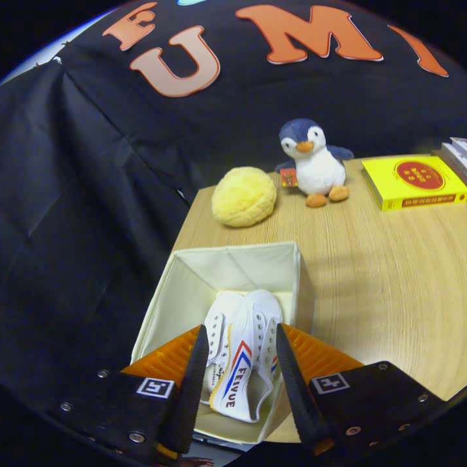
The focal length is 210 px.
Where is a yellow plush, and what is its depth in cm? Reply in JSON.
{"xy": [244, 198], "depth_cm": 45.6}
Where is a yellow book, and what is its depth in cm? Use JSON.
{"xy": [414, 182], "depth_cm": 34.0}
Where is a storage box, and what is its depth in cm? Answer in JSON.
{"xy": [206, 273], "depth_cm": 33.4}
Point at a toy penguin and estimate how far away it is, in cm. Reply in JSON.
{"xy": [316, 163], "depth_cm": 40.8}
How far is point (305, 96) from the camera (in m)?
0.464
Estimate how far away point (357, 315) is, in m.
0.282
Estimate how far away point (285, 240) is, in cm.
44.8
